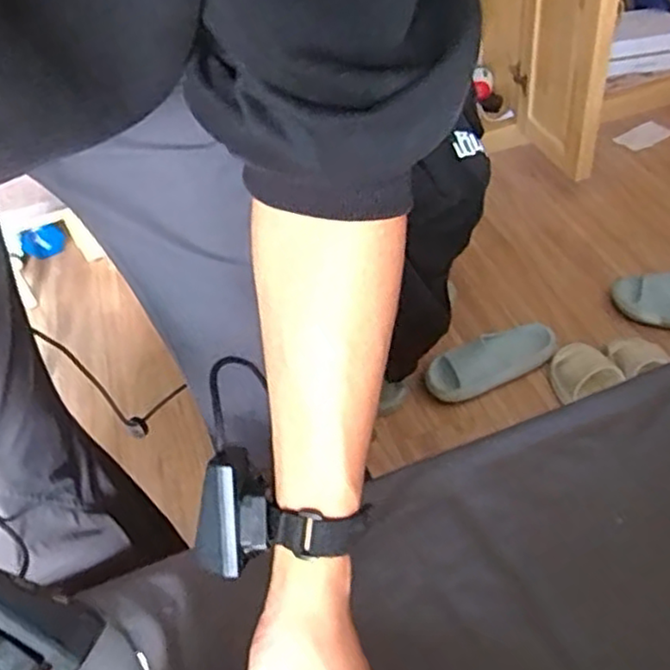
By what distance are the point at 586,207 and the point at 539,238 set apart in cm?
17.2

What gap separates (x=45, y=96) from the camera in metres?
0.275

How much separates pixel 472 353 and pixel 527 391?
12.3 centimetres

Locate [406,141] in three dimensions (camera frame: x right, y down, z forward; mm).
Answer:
(32, -86, 306)

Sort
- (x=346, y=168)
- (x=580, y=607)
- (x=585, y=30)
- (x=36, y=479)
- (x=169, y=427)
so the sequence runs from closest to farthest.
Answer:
1. (x=346, y=168)
2. (x=580, y=607)
3. (x=36, y=479)
4. (x=169, y=427)
5. (x=585, y=30)

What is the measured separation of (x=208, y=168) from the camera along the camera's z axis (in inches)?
22.31

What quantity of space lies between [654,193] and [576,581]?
134.2cm

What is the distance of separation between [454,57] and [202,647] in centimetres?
51.3

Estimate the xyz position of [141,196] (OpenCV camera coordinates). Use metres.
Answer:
(-0.158, -0.114, 0.572)

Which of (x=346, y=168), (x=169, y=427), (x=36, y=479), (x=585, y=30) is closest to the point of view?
(x=346, y=168)

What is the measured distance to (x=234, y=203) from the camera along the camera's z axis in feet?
1.900

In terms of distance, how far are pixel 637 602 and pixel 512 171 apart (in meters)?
1.441

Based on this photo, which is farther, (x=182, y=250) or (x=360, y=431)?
(x=182, y=250)

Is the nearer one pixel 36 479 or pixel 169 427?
pixel 36 479

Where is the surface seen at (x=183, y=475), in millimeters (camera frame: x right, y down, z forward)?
(-271, 252, 1232)

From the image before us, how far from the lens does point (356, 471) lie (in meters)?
0.384

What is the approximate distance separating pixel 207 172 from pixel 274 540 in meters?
0.316

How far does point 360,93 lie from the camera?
0.274 m

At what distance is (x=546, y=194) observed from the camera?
1.731 m

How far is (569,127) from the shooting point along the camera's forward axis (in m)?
1.606

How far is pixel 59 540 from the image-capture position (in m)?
0.665

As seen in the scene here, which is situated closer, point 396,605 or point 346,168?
point 346,168

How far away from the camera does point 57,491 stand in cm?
65.9
